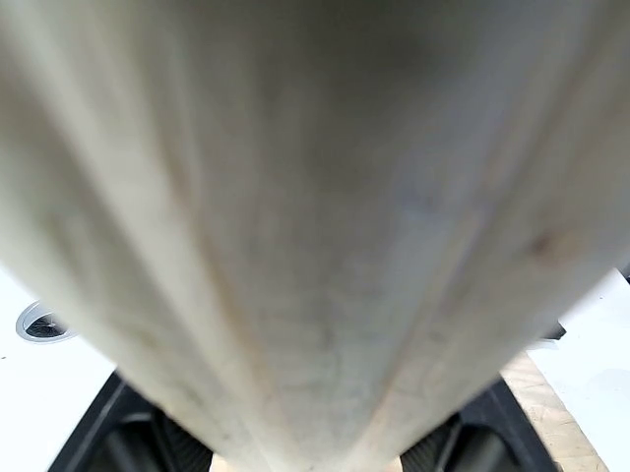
Q: Which of the spot at (582, 340) or the spot at (376, 84) is the shorter distance from the camera?
A: The spot at (376, 84) sits closer.
Q: What's the distance to the spot at (390, 256) from the camera position?
A: Close to 3.9 cm.
Q: The spot at (268, 372) is how far from the camera?
A: About 4.7 cm from the camera.
Q: Give me the depth of the spot at (415, 162).
A: It's about 3.8 cm away.
Q: what's the real distance the spot at (550, 136) to the spot at (406, 86)
A: It comes to 2.1 cm.
Q: Tell me how far into the scene the spot at (550, 136) sits, measured from the camera.
A: Depth: 3.9 cm.
Q: How much distance separates the camera from the spot at (406, 86)?
A: 3.6 cm from the camera.
